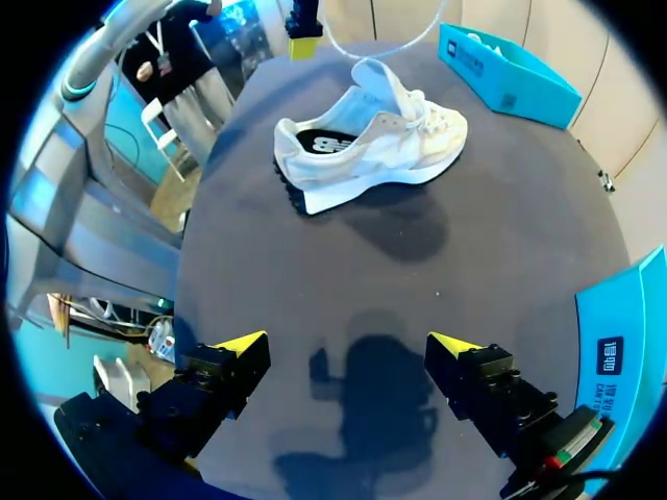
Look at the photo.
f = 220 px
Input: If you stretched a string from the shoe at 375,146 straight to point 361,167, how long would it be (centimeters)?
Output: 3.0 centimeters
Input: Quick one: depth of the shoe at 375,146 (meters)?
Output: 0.219 meters
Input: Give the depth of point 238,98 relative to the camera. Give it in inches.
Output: 18.7 inches
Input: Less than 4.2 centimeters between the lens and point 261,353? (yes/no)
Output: No
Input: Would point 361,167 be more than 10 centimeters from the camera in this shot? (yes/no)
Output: Yes
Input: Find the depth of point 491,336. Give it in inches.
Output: 8.2 inches
